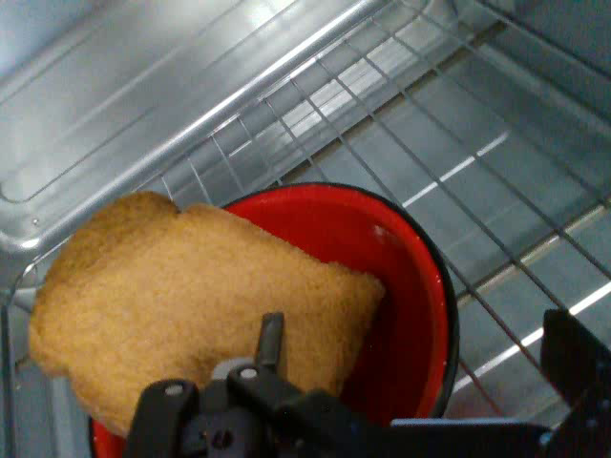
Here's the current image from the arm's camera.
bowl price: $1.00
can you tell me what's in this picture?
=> a fuzzy-looking, bread-shaped item sits in a bowl on a rack inside a shiny compartment, with part of a dark gripper in front.
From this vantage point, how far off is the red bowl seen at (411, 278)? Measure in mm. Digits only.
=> 222
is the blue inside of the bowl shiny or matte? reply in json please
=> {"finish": "shiny", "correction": "the inside of the bowl is red, not blue"}
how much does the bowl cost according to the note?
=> it costs $1.00
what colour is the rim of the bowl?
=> the bowl's rim is black.
